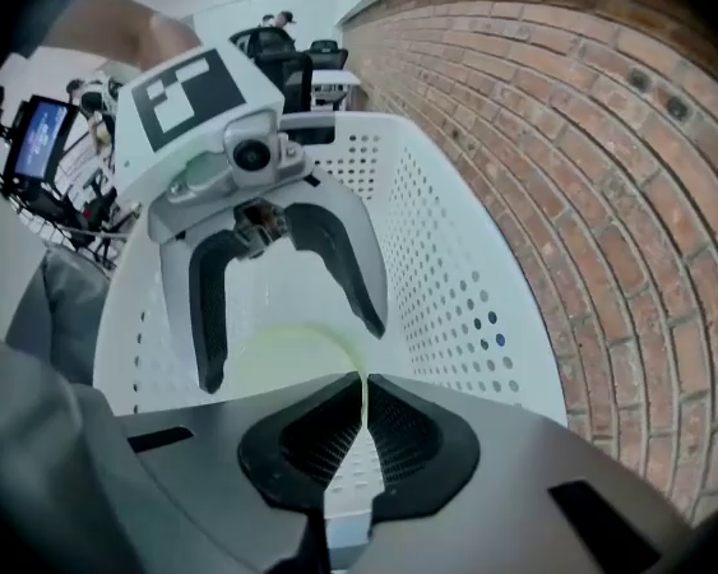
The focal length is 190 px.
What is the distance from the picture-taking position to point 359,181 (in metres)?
0.24

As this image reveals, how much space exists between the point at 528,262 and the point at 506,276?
0.37m

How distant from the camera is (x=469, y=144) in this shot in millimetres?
429

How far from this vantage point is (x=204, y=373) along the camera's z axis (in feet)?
0.34

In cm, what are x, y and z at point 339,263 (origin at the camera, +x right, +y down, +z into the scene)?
(-1.3, -1.6, 13.1)

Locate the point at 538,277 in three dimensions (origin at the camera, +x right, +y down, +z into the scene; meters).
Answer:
(0.381, -0.016, 0.316)

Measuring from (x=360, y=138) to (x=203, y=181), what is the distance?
0.18m

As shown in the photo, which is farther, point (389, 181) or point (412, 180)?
point (389, 181)

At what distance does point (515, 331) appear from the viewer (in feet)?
0.32

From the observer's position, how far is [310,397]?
0.214 ft

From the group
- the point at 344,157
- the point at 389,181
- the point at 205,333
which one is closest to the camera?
the point at 205,333

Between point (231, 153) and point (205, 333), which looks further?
point (205, 333)

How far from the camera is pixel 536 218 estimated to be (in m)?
0.30

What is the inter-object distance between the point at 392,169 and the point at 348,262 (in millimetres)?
172

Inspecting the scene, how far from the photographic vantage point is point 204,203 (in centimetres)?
9.9

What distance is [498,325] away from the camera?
111mm

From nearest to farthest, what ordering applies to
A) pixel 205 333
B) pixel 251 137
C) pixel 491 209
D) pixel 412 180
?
1. pixel 251 137
2. pixel 205 333
3. pixel 412 180
4. pixel 491 209

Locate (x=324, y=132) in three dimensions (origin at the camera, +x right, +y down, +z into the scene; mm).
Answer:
(-40, -175, 179)

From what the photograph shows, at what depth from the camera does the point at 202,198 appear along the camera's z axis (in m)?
0.10

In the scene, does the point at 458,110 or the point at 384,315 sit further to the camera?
the point at 458,110

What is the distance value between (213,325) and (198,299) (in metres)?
0.02

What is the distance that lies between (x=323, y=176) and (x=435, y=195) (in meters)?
0.10

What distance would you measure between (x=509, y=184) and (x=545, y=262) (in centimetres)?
20.0
